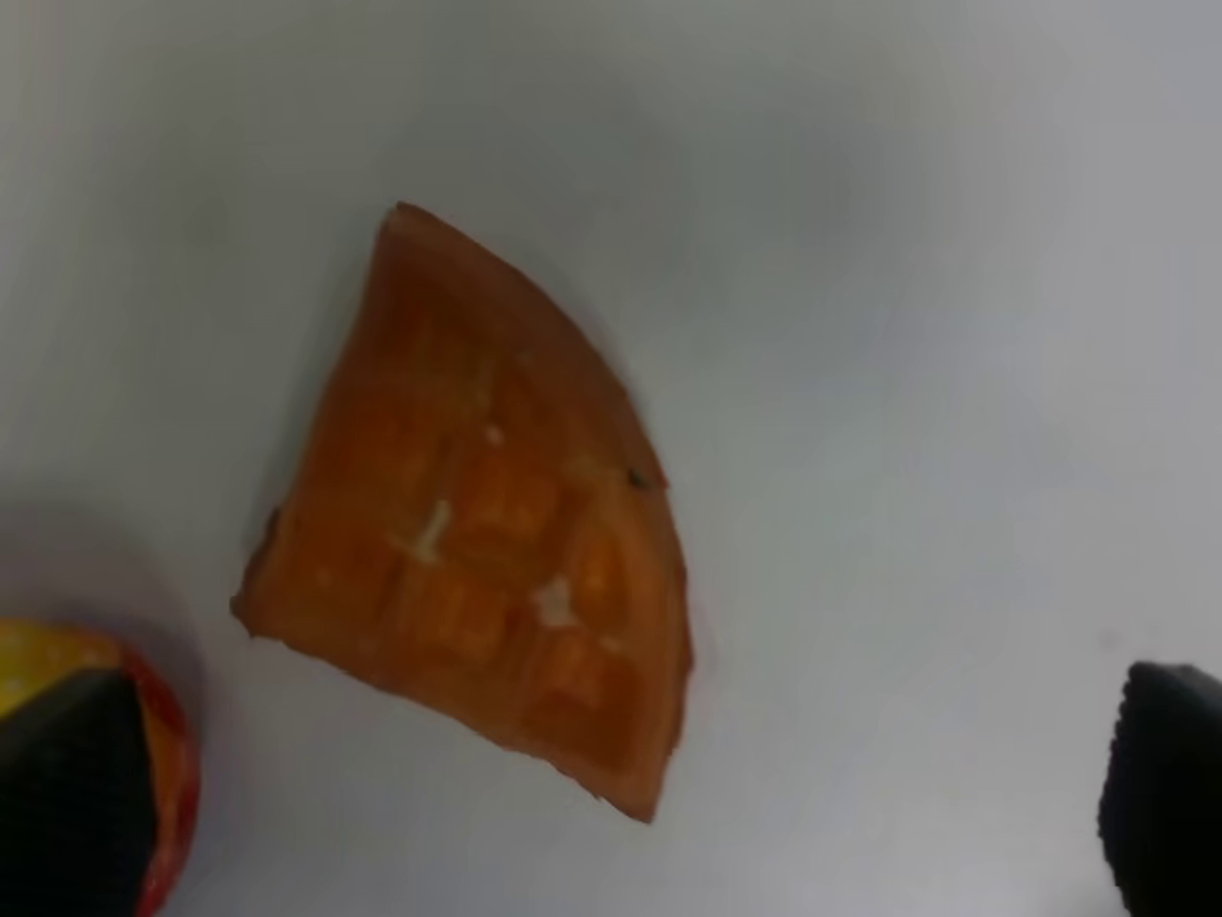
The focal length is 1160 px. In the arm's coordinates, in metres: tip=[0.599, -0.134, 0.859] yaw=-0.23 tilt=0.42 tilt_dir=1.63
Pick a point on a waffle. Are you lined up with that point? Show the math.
Waffle: pixel (472, 553)
Going straight down, the gripper lands at: (668, 645)
Gap right in the image ≈ -0.030 m
Gap up in the image ≈ 0.015 m
Image right, in the arm's axes = (cos(yaw), sin(yaw)) = (cos(-0.23), sin(-0.23)) = (0.974, -0.228)
Image up, in the arm's axes = (-sin(yaw), cos(yaw)) = (0.228, 0.974)
Move = gap right · image right + gap up · image up = -0.030 · (0.974, -0.228) + 0.015 · (0.228, 0.974) = (-0.026, 0.021) m
New position = tip + move = (0.599, -0.134) + (-0.026, 0.021) = (0.573, -0.113) m
Length of the move = √((-0.026)² + 0.021²) = 0.033 m
Lined up (within 0.02 m)? 0.033 ≥ 0.02, so no
